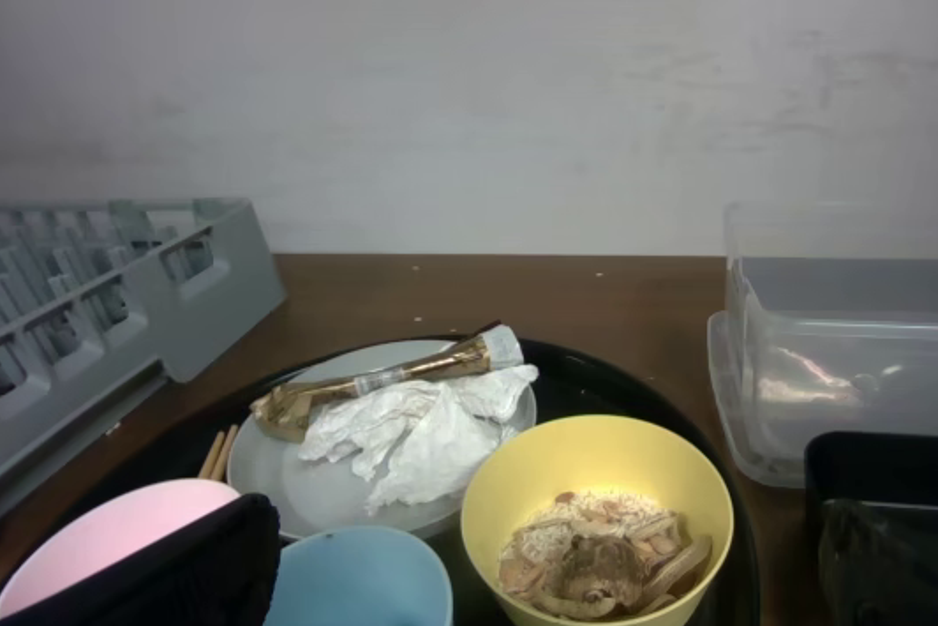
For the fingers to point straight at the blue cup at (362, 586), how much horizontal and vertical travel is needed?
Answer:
The offset is 0.069 metres left and 0.107 metres down.
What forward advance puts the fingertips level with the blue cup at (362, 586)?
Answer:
It's 0.078 metres.
